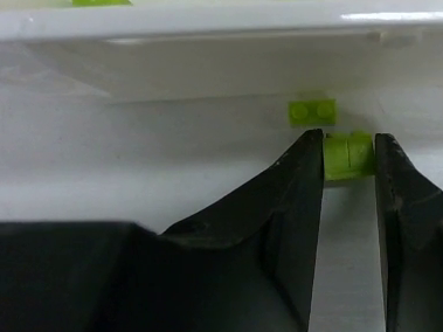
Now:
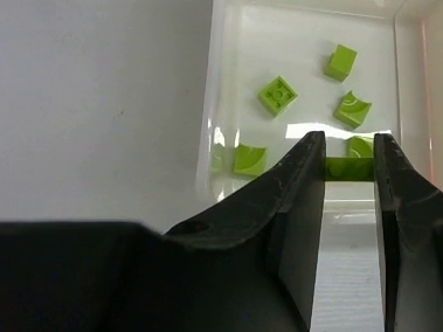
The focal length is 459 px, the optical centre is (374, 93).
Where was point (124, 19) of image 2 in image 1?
out of view
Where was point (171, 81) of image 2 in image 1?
out of view
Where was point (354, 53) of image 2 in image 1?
out of view
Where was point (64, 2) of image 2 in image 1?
out of view
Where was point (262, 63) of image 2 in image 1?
out of view
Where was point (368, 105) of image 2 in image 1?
out of view
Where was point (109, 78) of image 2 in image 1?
out of view
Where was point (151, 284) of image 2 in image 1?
on the gripper
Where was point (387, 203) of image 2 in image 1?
on the gripper
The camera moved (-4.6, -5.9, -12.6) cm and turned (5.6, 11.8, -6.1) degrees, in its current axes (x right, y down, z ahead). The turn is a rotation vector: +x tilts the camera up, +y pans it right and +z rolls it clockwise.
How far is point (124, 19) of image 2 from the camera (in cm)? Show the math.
Same point in image 1: out of view, so can't triangulate
Depth by eye ≈ 25.7 cm
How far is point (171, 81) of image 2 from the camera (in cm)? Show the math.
Same point in image 1: out of view, so can't triangulate
Depth by eye ≈ 25.7 cm
